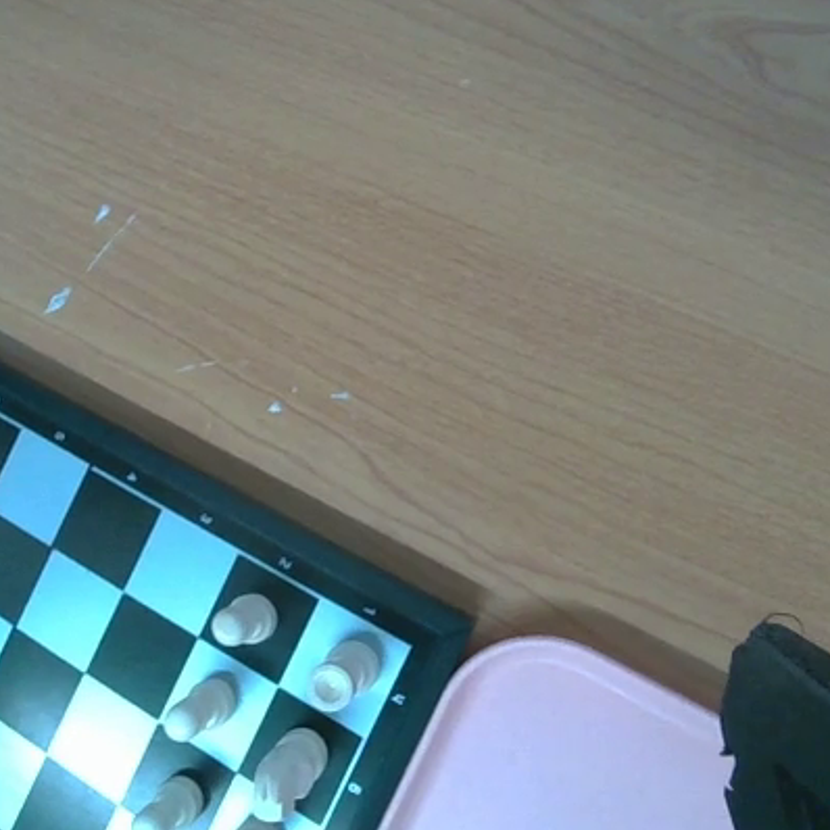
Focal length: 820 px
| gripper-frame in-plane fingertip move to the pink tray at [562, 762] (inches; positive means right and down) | 3, 6 |
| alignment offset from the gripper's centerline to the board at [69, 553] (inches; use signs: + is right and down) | -4, 4 |
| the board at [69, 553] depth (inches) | 11 |
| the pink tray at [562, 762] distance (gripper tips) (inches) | 8 |
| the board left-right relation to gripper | left |
